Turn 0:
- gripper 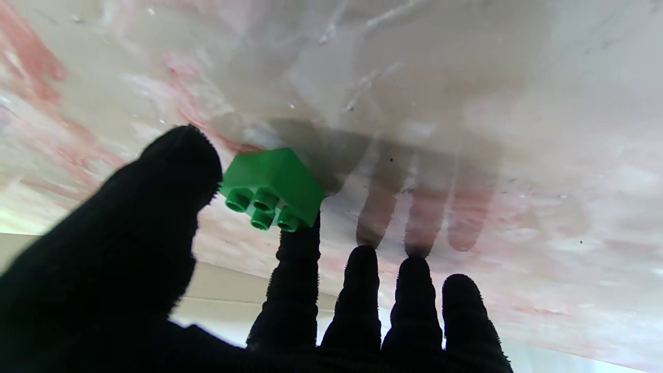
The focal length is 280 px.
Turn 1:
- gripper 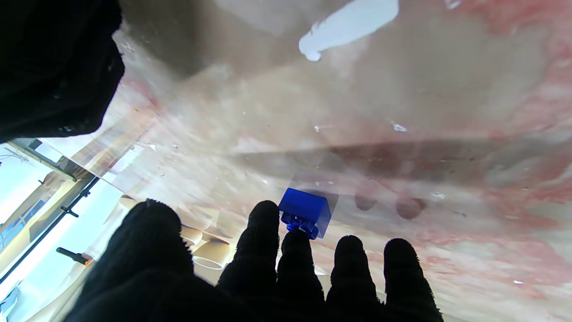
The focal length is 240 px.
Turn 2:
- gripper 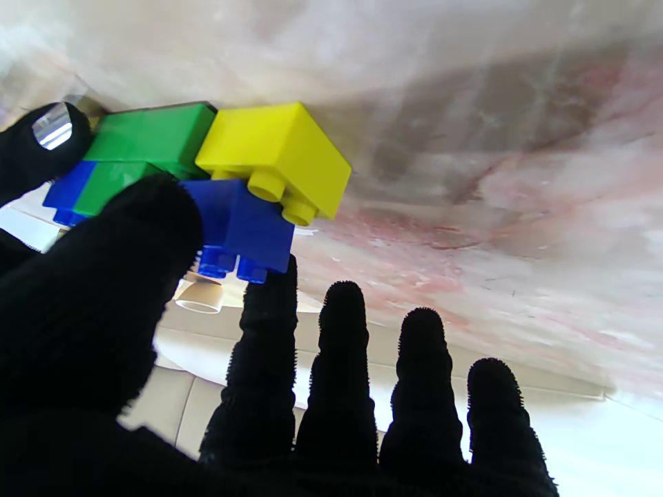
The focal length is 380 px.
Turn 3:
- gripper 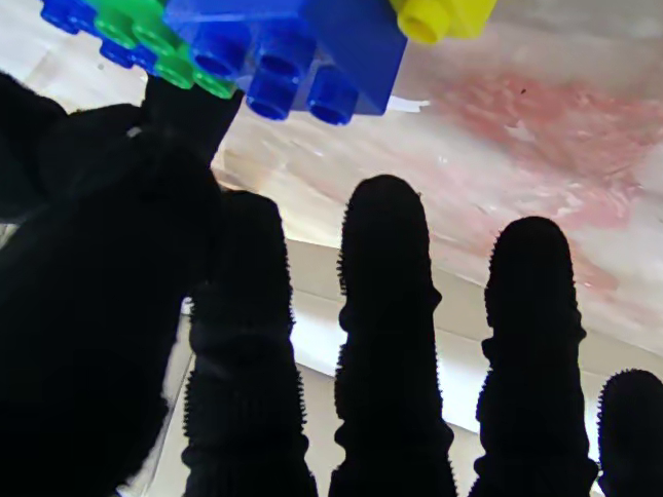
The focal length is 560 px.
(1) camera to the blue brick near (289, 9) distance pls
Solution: Close to 9.2cm.
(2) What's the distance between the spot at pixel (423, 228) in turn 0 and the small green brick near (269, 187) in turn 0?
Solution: approx 8.3cm
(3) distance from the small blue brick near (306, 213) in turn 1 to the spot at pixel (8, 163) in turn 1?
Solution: ~319.2cm
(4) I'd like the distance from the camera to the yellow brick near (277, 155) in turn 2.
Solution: 9.7cm.
